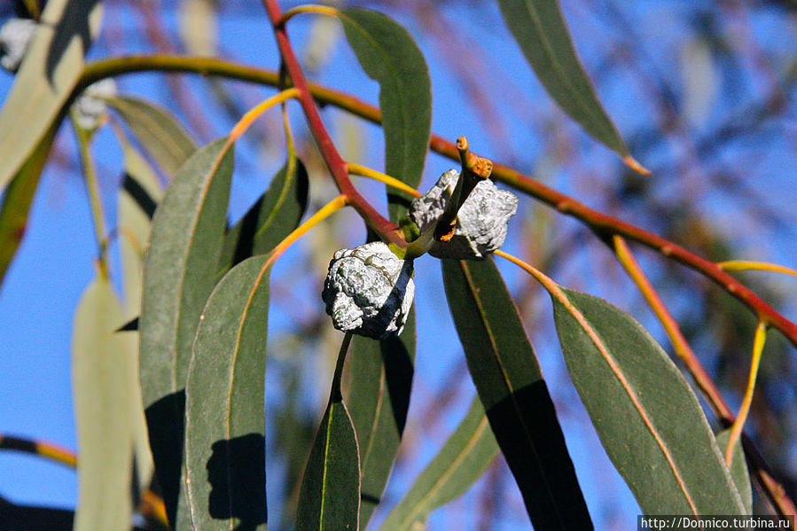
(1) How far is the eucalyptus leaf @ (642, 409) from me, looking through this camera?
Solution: 23.4 cm.
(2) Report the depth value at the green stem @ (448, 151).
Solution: 29.4 cm.
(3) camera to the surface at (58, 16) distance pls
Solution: 30.4 cm.
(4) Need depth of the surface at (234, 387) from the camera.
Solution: 22.7 cm.
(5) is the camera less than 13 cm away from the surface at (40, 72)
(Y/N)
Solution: N.
